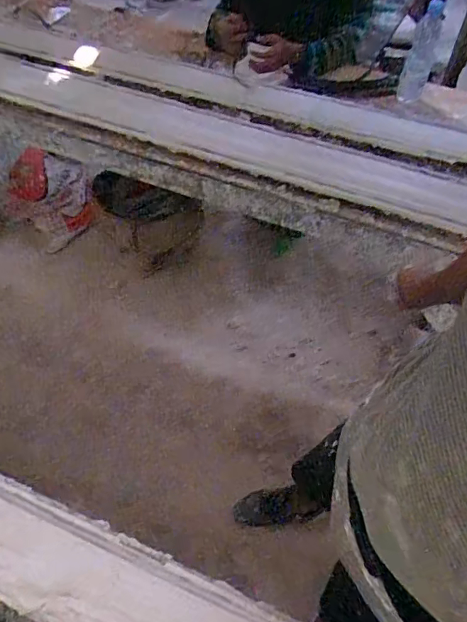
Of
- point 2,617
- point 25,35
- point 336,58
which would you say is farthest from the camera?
point 336,58

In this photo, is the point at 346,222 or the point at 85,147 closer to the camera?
the point at 346,222

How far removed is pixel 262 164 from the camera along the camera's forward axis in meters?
1.060

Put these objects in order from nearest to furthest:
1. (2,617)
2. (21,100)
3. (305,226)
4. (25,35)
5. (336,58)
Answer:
(2,617) → (305,226) → (21,100) → (25,35) → (336,58)

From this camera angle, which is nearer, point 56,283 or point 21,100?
point 21,100

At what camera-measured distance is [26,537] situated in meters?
0.648

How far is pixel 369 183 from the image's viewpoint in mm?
1067

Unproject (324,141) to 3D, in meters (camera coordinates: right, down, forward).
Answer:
(0.217, -0.407, 1.163)

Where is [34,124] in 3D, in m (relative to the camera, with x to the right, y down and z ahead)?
(-0.533, -0.500, 1.314)

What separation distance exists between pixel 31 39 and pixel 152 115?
1.619 ft

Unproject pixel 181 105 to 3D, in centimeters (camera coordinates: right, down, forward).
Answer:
(-13.1, -51.7, 122.8)

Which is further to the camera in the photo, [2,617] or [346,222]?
[346,222]

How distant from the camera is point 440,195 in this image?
104.5 cm

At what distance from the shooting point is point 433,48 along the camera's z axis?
1190 mm

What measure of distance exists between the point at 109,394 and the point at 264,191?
3.196ft

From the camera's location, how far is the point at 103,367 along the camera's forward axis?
1766mm

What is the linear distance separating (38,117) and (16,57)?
0.952 feet

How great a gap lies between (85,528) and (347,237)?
80.0 cm

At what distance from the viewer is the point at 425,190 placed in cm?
104.9

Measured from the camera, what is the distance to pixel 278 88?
129.4cm

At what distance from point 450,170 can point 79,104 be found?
91.9 cm

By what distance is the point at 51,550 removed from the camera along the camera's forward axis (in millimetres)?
640

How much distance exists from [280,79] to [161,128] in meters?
0.392
